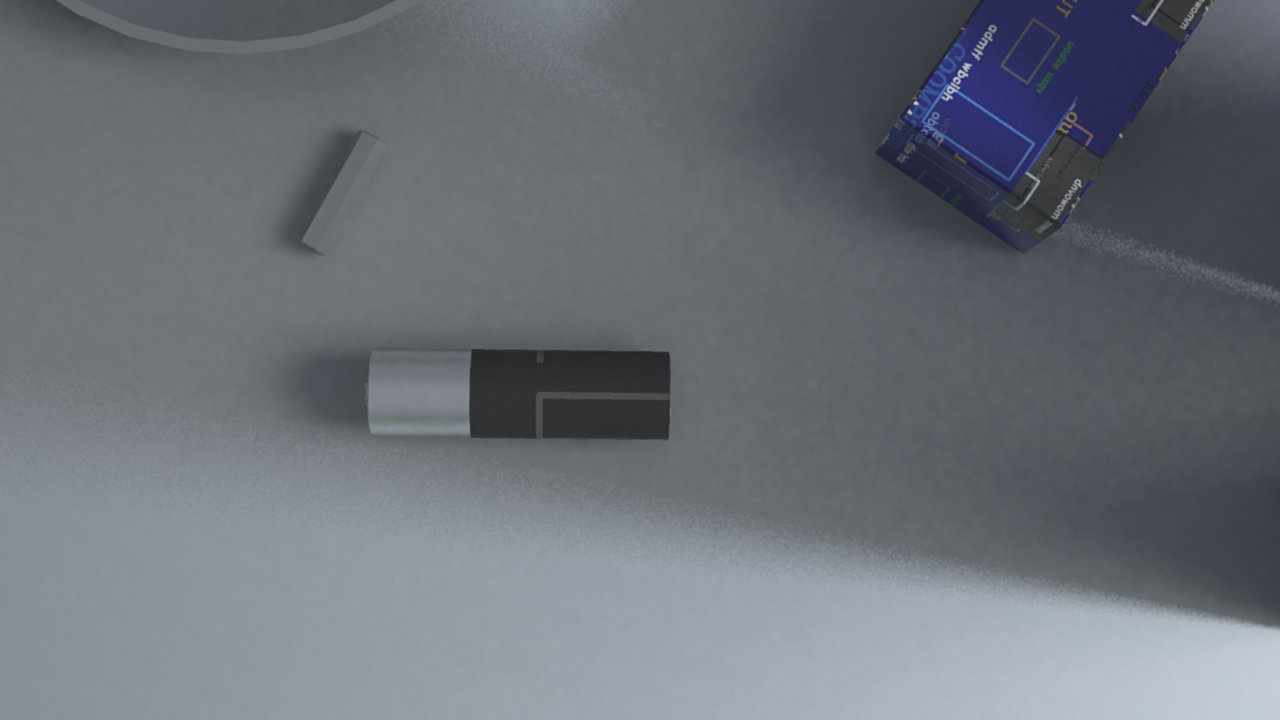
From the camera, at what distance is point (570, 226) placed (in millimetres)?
488

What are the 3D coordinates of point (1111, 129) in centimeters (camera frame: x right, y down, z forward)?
(10.6, -5.2, 45.3)

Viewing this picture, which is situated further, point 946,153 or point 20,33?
point 20,33

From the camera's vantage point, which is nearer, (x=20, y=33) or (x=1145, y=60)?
(x=1145, y=60)

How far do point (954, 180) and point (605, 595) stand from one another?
0.420 feet

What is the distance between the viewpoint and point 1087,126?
45.3 centimetres

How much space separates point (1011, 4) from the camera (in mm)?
455

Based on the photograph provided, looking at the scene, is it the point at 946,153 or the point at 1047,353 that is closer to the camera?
the point at 946,153

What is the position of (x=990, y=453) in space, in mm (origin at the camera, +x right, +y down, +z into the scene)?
(85, 23, 485)

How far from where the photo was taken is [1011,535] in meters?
0.484

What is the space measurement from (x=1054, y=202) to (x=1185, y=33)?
0.163 feet

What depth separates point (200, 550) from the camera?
0.478 meters

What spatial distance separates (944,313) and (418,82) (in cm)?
14.0

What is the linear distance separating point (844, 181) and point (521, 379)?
9.5 centimetres

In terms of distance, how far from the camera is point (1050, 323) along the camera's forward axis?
1.604 feet

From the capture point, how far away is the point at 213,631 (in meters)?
0.477

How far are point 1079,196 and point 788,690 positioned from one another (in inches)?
5.29

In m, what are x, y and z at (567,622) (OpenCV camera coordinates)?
(-0.017, 0.063, 0.479)

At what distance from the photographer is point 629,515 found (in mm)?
482

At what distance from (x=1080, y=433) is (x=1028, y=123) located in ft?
0.266

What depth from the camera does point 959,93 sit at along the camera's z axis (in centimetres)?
45.3
